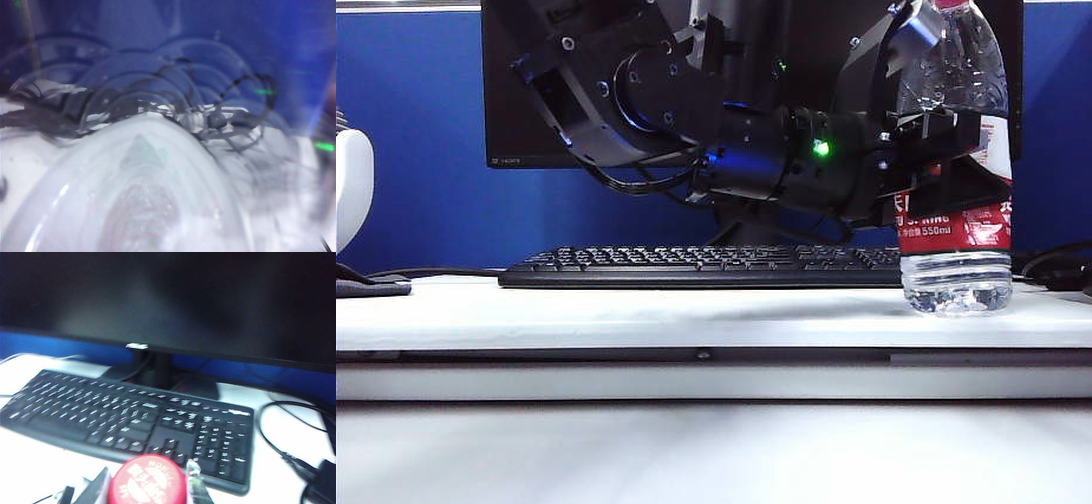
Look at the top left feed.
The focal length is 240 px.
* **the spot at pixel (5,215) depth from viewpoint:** 178 mm.
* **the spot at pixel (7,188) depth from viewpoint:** 197 mm.
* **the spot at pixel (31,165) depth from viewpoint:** 220 mm.
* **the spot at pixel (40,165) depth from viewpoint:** 221 mm.
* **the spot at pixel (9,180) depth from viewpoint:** 204 mm.
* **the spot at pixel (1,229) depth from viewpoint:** 169 mm.
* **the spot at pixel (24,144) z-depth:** 243 mm.
